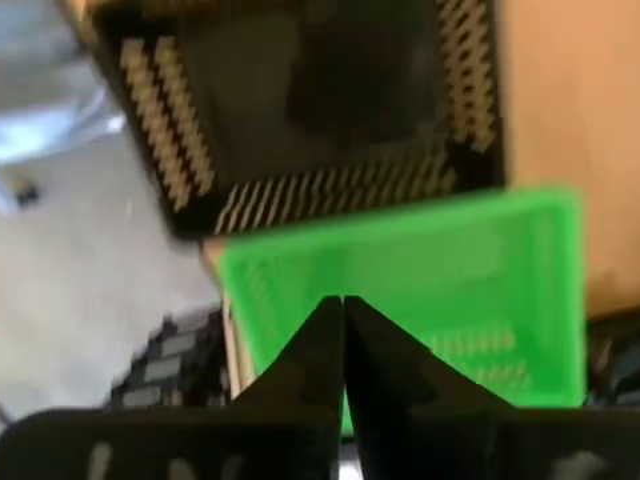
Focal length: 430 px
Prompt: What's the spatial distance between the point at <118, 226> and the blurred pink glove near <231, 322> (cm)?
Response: no blurred pink glove in this image

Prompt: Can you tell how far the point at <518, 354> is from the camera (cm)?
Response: 24.8

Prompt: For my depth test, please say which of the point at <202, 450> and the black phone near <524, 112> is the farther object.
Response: no black phone visible

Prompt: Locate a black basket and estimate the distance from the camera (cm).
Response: <306, 92>, 23.6 centimetres

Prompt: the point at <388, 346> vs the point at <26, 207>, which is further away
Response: point at <26, 207>

